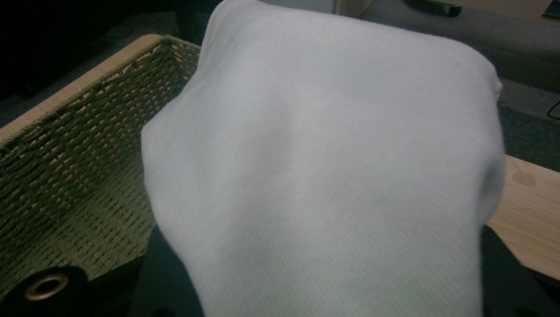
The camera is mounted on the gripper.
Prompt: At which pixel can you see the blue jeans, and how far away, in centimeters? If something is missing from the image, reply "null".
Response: null

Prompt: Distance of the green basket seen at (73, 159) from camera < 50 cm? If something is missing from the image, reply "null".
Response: Yes.

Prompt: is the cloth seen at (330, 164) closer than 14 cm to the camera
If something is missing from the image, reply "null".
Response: Yes.

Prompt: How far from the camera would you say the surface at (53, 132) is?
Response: About 29.3 cm.

